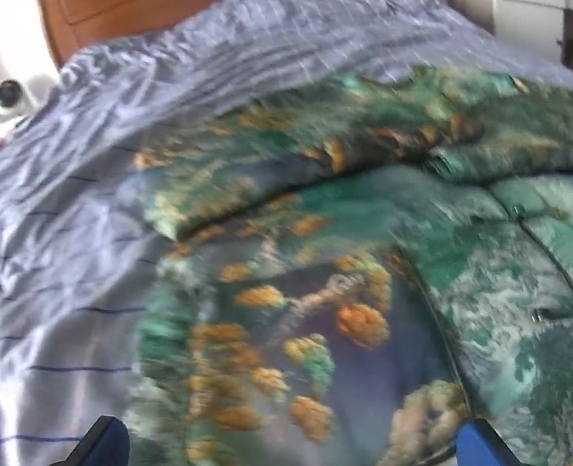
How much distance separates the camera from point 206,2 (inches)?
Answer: ~59.9 inches
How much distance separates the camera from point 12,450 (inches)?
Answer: ~7.1 inches
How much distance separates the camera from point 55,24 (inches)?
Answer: ~59.1 inches
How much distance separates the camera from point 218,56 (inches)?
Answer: ~42.7 inches
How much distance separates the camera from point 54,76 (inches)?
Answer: ~69.1 inches
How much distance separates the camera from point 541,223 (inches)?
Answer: ~9.4 inches
